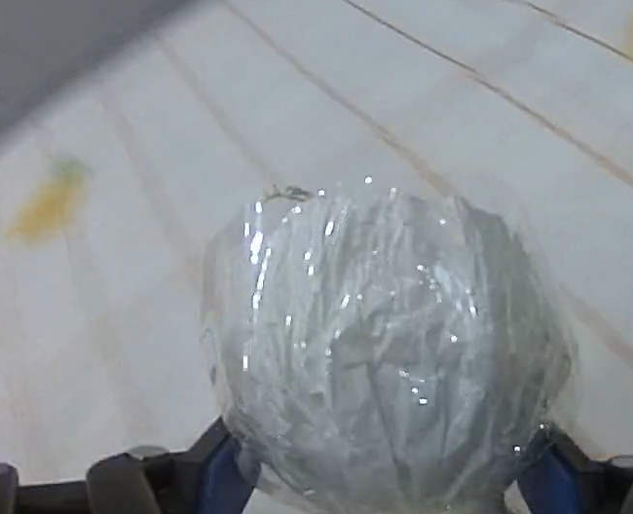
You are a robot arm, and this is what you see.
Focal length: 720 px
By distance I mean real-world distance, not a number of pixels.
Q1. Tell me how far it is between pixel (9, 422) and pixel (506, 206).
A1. Approximately 22.5 centimeters.

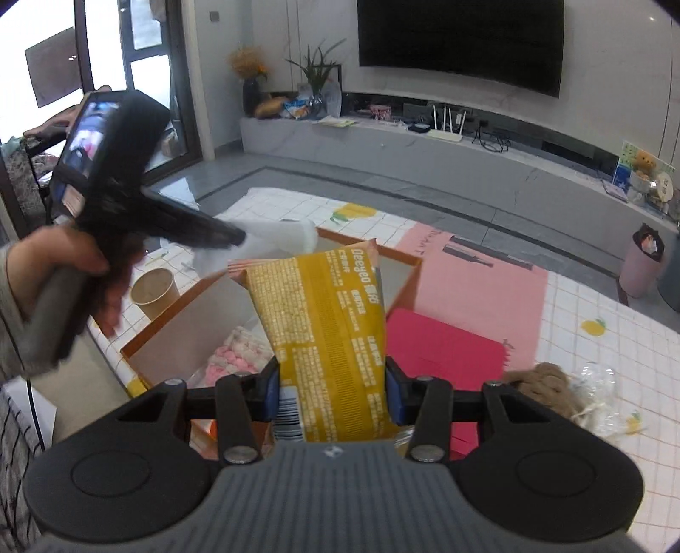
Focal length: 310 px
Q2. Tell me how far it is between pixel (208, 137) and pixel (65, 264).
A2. Approximately 265.3 centimeters.

